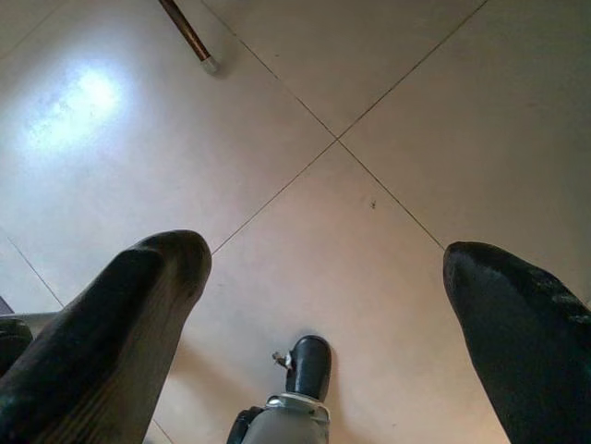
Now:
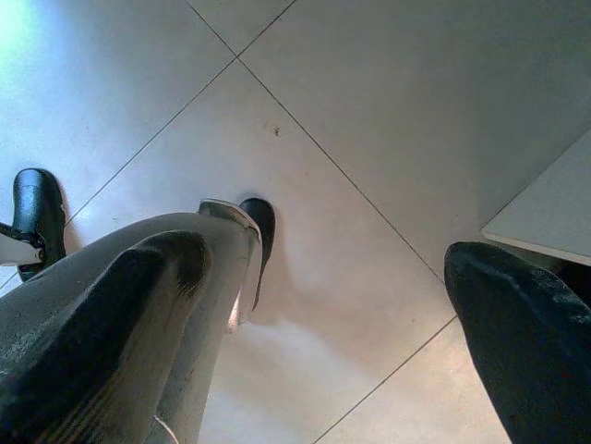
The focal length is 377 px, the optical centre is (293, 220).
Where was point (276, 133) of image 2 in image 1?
[373, 206]
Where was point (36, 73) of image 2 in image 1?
[165, 157]
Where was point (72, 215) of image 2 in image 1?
hidden
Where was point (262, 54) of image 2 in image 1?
[360, 136]
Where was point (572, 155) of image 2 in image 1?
out of view
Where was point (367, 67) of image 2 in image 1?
[457, 145]
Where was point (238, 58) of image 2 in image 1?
[338, 140]
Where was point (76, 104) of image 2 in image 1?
[195, 181]
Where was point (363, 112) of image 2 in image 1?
[455, 186]
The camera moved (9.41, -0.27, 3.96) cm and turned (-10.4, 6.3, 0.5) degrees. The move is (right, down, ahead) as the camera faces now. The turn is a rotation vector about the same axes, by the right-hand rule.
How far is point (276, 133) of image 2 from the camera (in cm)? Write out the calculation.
Same point in image 1: (373, 206)
Lens distortion: small
Without the rotation = (373, 206) rotated by (10.4, -6.3, -0.5) degrees = (331, 136)
Parallax in x = 331 - 276 = 55 px
Pixels from centre = 331 - 293 = 38 px
Depth = (focal length * move right - pixels from centre * move ahead) / parallax = (377 * 9.41 - 38 * 3.96) / 55 = (3547.57 - 150.48) / 55 = 3397.09 / 55 = 61.8 cm
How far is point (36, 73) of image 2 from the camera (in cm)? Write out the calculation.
Same point in image 1: (165, 157)
Lens distortion: small
Without the rotation = (165, 157) rotated by (10.4, -6.3, -0.5) degrees = (108, 80)
Parallax in x = 108 - 36 = 72 px
Pixels from centre = 108 - 293 = -185 px
Depth = (focal length * move right - pixels from centre * move ahead) / parallax = (377 * 9.41 - (-185) * 3.96) / 72 = (3547.57 - (-732.6)) / 72 = 4280.17 / 72 = 59.4 cm
